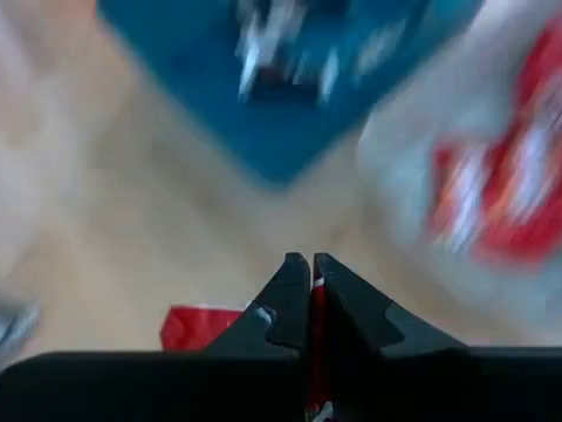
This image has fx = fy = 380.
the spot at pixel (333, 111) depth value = 286 mm.
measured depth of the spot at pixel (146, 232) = 266 mm.
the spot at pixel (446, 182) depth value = 243 mm.
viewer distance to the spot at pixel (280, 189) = 268 mm.
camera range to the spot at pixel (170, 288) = 250 mm.
